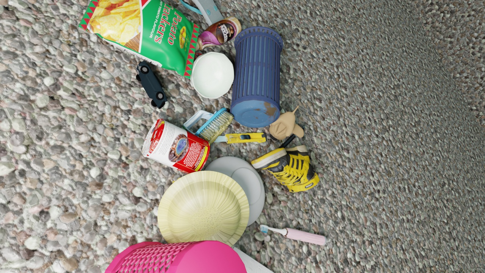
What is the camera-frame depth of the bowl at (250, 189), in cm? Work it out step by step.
Edges: (213, 160), (257, 218)
Real size across the line of sight ≈ 17.1 cm
Apparent size = sqrt((257 - 213)^2 + (218 - 160)^2) = 73 px
Focal length ≈ 350 px
Depth = focal length * real size / apparent size = 350 * 17.1 / 73 = 82.0 cm
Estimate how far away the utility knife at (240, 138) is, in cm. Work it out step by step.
Edges: (216, 138), (266, 137)
Real size across the line of sight ≈ 13.2 cm
Apparent size = sqrt((266 - 216)^2 + (138 - 137)^2) = 50 px
Depth = focal length * real size / apparent size = 350 * 13.2 / 50 = 92.4 cm
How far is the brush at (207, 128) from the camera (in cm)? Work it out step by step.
Edges: (224, 107), (197, 136)
Real size across the line of sight ≈ 9.5 cm
Apparent size = sqrt((224 - 197)^2 + (136 - 107)^2) = 40 px
Depth = focal length * real size / apparent size = 350 * 9.5 / 40 = 83.1 cm
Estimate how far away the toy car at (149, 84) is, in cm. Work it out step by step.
Edges: (138, 64), (163, 106)
Real size across the line of sight ≈ 11.1 cm
Apparent size = sqrt((163 - 138)^2 + (106 - 64)^2) = 49 px
Depth = focal length * real size / apparent size = 350 * 11.1 / 49 = 79.3 cm
